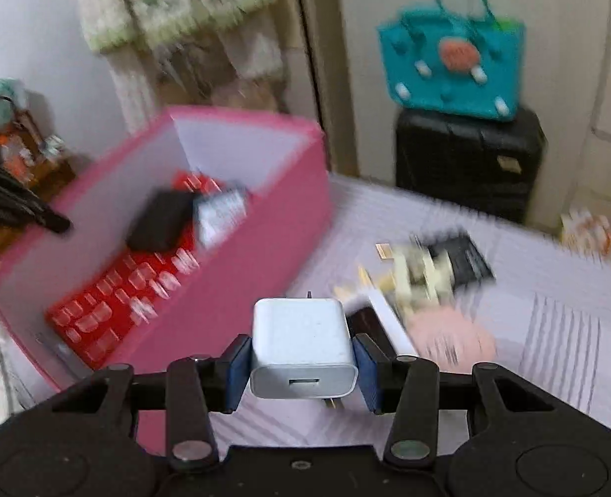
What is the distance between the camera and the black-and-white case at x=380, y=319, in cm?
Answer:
27 cm
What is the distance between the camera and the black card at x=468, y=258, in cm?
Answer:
32 cm
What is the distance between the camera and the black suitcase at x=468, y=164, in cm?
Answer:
77 cm
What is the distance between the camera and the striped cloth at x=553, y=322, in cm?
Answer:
27 cm
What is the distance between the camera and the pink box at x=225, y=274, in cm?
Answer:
25 cm
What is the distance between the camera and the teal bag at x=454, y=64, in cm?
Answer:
65 cm
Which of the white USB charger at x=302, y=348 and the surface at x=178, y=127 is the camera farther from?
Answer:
the surface at x=178, y=127
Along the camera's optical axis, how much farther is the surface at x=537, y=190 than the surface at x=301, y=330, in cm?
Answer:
80 cm
